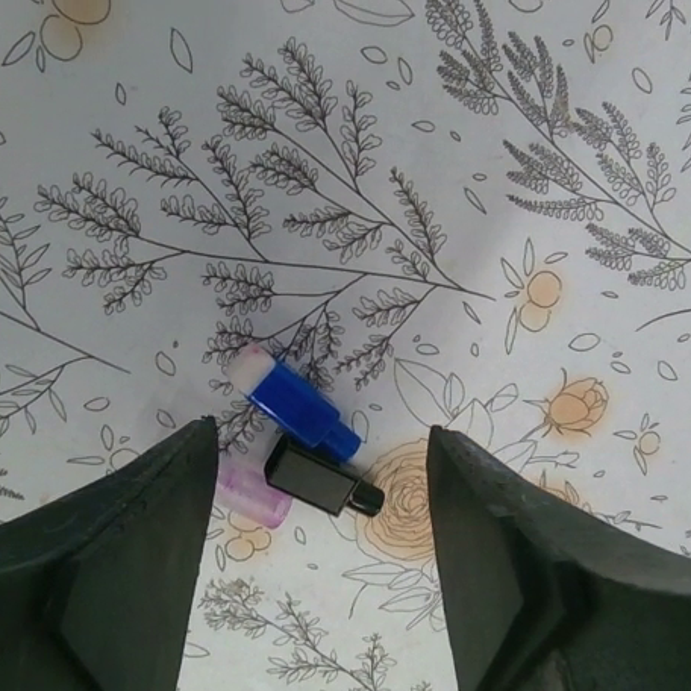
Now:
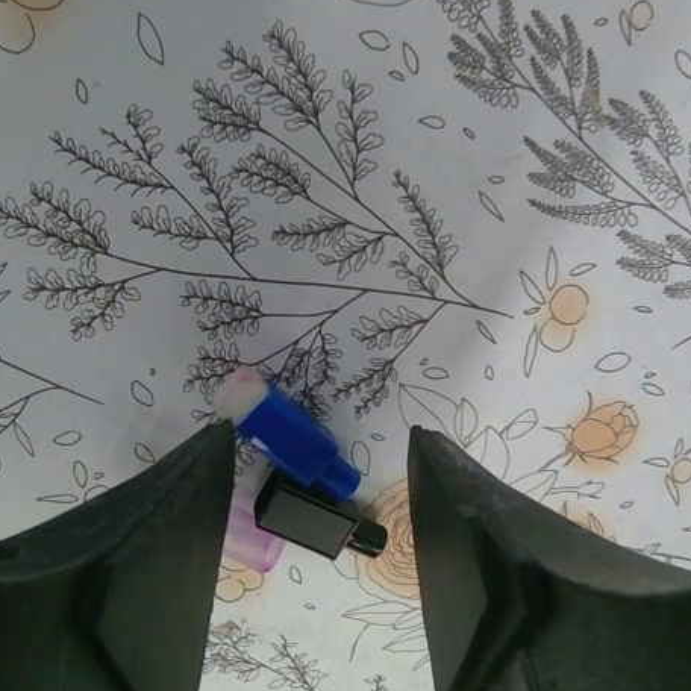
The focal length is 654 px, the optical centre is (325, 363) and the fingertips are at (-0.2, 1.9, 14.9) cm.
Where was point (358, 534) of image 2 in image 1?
[358, 494]
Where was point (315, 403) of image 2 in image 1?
[320, 375]
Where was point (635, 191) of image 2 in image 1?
[601, 189]
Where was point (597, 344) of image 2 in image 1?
[570, 326]
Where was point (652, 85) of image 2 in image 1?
[613, 97]
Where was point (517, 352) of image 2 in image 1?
[499, 331]
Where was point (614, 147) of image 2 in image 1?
[581, 151]
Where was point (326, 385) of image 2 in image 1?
[330, 359]
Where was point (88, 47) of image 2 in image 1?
[127, 56]
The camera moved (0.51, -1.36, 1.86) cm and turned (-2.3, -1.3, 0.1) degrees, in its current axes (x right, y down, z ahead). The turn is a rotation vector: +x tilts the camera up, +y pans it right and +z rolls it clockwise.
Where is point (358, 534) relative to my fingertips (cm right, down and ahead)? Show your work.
Match in image 1: (358, 494)
Lens distortion: small
With the camera's turn undone = (358, 494) rotated by (2.3, 1.3, -0.1) degrees = (373, 467)
Disparity in y = 467 - 534 = -67 px
Pixels from centre = 467 - 363 = 104 px
Depth = (focal length * move down - pixels from centre * move ahead) / disparity = (654 * (-1.36) - 104 * 1.86) / (-67) = (-889.44 - 193.44) / (-67) = -1082.88 / (-67) = 16.2 cm
Right of the camera = (x - centre x) * depth / focal length = (358 - 325) * 16.2 / 654 = 0.8 cm
Down from the camera = (y - centre y) * depth / focal length = (534 - 363) * 16.2 / 654 = 4.2 cm
From the fingertips = (right, down, depth) - fingertips = (0.8, 4.2, 16.2) - (-0.2, 1.9, 14.9) = (1.0, 2.3, 1.3) cm
Between the fingers? no
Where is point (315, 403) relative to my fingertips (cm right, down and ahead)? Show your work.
Match in image 1: (320, 375)
Lens distortion: small
With the camera's turn undone = (320, 375) rotated by (2.3, 1.3, -0.1) degrees = (335, 349)
Disparity in y = 349 - 403 = -54 px
Pixels from centre = 349 - 363 = -14 px
Depth = (focal length * move down - pixels from centre * move ahead) / disparity = (654 * (-1.36) - (-14) * 1.86) / (-54) = (-889.44 - (-26.04)) / (-54) = -863.4 / (-54) = 16.0 cm
Right of the camera = (x - centre x) * depth / focal length = (315 - 325) * 16.0 / 654 = -0.2 cm
Down from the camera = (y - centre y) * depth / focal length = (403 - 363) * 16.0 / 654 = 1.0 cm
From the fingertips = (right, down, depth) - fingertips = (-0.2, 1.0, 16.0) - (-0.2, 1.9, 14.9) = (0.0, -0.9, 1.1) cm
Between the fingers? maybe
